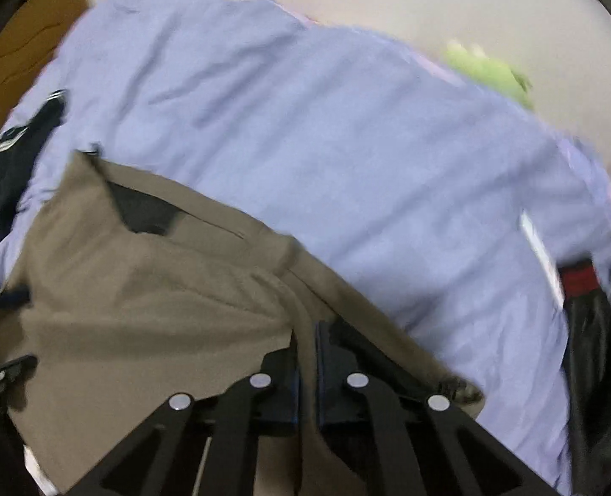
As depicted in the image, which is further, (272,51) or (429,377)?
(272,51)

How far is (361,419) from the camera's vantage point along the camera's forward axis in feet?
0.206

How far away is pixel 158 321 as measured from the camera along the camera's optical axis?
0.462 feet

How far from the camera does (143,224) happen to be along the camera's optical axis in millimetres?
200

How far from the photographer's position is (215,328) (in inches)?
5.70

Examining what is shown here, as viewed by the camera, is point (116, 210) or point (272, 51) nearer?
point (116, 210)

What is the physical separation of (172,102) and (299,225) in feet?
0.758

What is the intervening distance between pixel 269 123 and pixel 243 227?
0.113m

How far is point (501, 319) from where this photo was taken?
0.181 metres

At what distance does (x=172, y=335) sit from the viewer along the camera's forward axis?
0.458ft

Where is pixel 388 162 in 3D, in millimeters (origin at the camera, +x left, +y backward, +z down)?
(-74, -217, -79)

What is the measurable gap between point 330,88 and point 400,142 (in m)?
0.099

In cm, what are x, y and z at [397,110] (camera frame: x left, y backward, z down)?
(-9.5, -23.4, -14.7)

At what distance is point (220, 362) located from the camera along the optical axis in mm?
137

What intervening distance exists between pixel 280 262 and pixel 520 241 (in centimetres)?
24.9

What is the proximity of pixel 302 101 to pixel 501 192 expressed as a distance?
0.233 meters

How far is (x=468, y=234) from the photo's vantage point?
0.200 meters

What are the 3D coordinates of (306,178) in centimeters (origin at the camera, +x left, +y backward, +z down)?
(-0.1, -21.7, -6.0)

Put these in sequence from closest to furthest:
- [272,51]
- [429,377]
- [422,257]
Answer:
[429,377], [422,257], [272,51]

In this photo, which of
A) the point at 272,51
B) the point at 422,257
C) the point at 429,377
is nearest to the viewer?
the point at 429,377

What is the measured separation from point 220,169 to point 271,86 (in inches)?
4.63

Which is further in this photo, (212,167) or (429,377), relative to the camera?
(212,167)

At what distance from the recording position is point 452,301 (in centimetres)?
18.9
